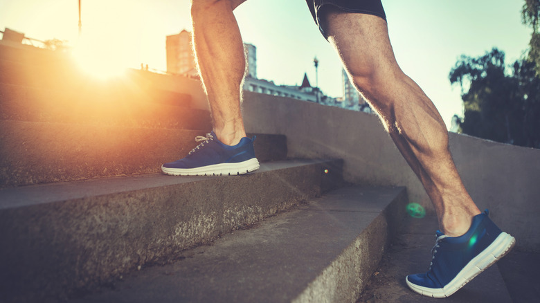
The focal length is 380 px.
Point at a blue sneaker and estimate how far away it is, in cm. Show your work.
Pixel: (462, 258)
Edges: (415, 291), (499, 230)
Size in the image = sqrt((499 - 415)^2 + (291 - 230)^2) = 104 px
Real size ≈ 27.4 cm
Distance from the camera = focal length * real size / size in the image = 380 * 27.4 / 104 = 100.1 cm
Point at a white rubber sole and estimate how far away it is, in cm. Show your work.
Pixel: (470, 267)
Edges: (423, 295), (514, 239)
Size in the image = sqrt((514 - 423)^2 + (295 - 239)^2) = 107 px
Real size ≈ 27.6 cm
Distance from the camera = focal length * real size / size in the image = 380 * 27.6 / 107 = 98.0 cm
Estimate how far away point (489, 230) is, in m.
0.982
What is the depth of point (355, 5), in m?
1.073
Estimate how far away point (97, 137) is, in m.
1.136
